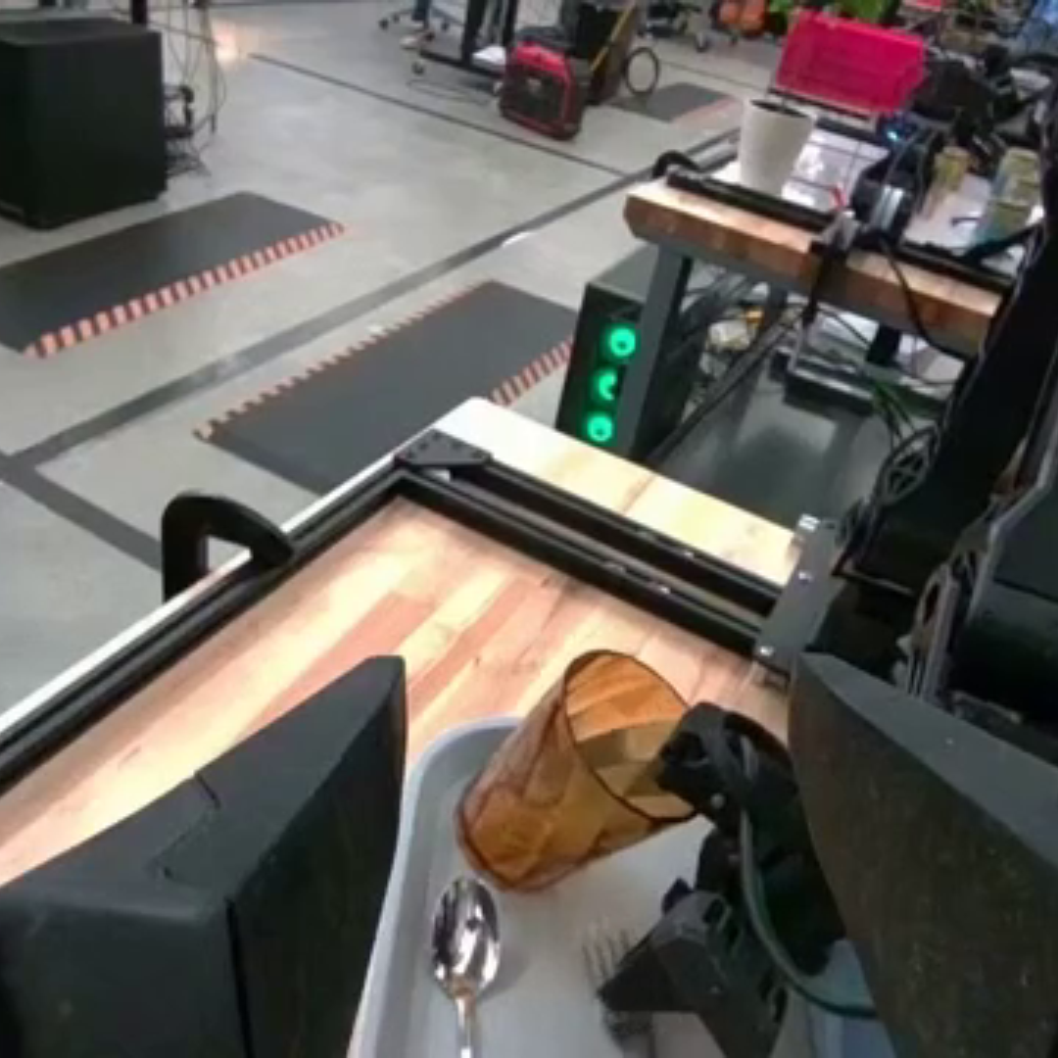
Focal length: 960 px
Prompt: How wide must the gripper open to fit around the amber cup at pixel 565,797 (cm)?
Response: 7.6 cm

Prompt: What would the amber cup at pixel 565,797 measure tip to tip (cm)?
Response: 13.1 cm

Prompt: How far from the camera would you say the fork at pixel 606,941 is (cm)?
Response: 48.8 cm

